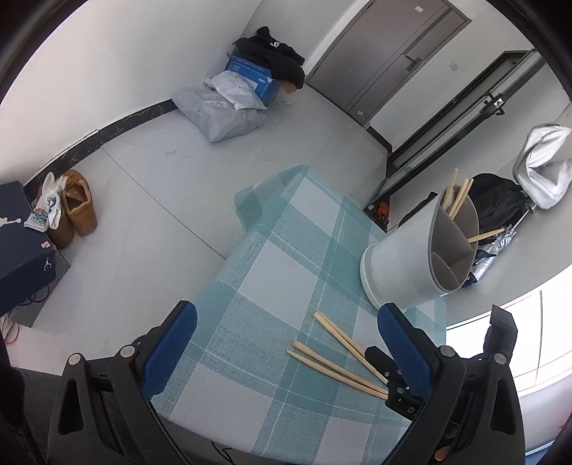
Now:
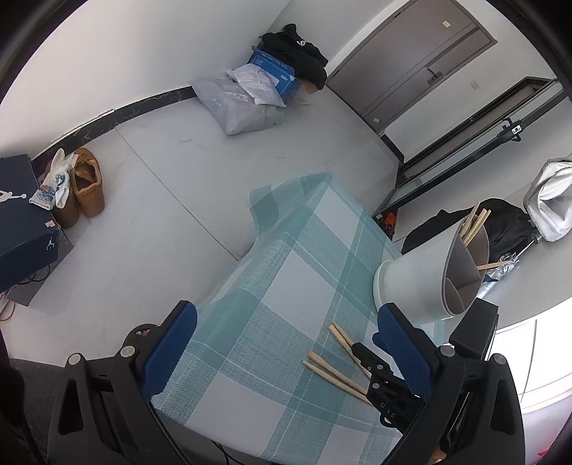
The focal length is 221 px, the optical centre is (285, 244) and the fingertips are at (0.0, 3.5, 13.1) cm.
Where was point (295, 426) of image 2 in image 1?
[285, 419]
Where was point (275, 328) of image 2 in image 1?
[254, 318]
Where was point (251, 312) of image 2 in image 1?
[228, 303]
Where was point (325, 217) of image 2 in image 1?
[302, 207]
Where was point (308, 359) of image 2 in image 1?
[292, 348]
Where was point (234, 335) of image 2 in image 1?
[212, 326]
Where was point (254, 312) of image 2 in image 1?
[231, 302]
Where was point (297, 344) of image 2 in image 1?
[280, 334]
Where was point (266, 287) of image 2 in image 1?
[242, 278]
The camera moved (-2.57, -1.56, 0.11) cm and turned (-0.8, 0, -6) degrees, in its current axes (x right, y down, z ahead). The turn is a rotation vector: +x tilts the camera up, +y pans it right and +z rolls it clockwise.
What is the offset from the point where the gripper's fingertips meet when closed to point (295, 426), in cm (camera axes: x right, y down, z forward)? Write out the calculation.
Same point in image 1: (285, 419)
Lens distortion: too large to triangulate
Depth ≈ 15.7 cm
Right of the camera ≈ 1.0 cm
Down from the camera ≈ 17.4 cm
Offset = (right, down, depth) − fingertips = (1.0, 17.4, 15.7) − (0.0, 3.5, 13.1) = (1.0, 13.9, 2.6) cm
Between the fingers? no
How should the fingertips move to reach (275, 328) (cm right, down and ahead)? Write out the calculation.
Same point in image 1: (254, 318)
Lens distortion: small
With the camera's turn undone = (254, 318) rotated by (0.8, 0, 6) degrees = (247, 311)
Disparity in x = 247 − 275 = -28 px
Pixels from centre = 247 − 285 = -38 px
Depth = (focal length × move right − pixels from centre × move ahead) / disparity = (221 × (-2.57) − (-38) × 0.11) / (-28) = (-567.97 − (-4.18)) / (-28) = -563.79 / (-28) = 20.1 cm
Right of the camera ≈ -1.0 cm
Down from the camera ≈ 8.1 cm
Offset = (right, down, depth) − fingertips = (-1.0, 8.1, 20.1) − (0.0, 3.5, 13.1) = (-1.0, 4.6, 7.0) cm
Between the fingers? no
